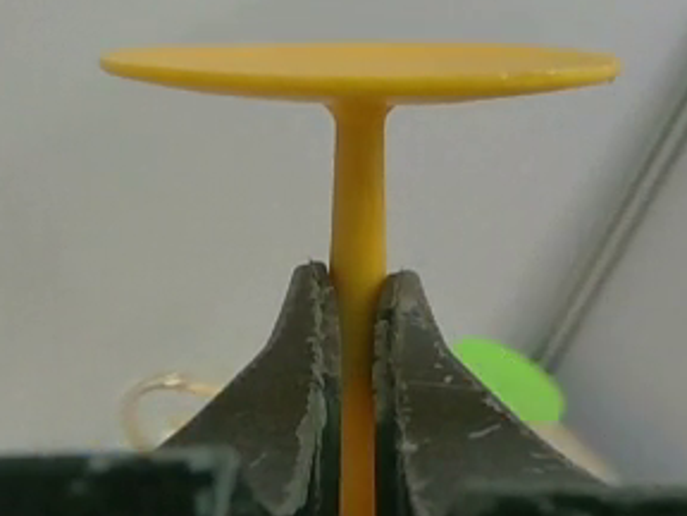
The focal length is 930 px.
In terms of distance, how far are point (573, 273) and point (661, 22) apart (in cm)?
31.3

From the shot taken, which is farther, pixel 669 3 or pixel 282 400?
pixel 669 3

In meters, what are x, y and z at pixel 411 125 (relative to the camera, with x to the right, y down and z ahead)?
(0.056, -0.109, 0.758)

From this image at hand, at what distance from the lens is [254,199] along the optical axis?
0.709m

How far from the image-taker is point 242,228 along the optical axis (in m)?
0.719

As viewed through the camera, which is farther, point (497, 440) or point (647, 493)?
point (497, 440)

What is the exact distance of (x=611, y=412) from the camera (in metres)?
1.068

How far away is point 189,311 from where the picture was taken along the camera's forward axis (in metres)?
0.743

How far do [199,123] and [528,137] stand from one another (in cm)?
35.4

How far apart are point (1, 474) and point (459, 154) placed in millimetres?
798

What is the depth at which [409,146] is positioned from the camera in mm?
773

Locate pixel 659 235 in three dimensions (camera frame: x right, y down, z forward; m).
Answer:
(0.344, -0.026, 1.008)

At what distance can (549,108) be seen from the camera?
0.852 m

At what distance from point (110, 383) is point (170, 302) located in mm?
82

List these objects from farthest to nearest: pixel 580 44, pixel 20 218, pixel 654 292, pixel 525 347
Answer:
pixel 525 347
pixel 654 292
pixel 580 44
pixel 20 218

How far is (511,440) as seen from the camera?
8.4 centimetres

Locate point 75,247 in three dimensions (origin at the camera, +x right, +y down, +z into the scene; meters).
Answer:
(-0.182, -0.008, 0.639)

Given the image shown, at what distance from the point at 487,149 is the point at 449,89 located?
28.77 inches

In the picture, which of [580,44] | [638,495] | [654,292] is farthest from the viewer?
[654,292]

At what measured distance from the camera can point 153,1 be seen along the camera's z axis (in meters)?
0.554

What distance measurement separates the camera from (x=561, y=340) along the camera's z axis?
1.098 meters

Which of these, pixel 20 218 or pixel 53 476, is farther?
pixel 20 218
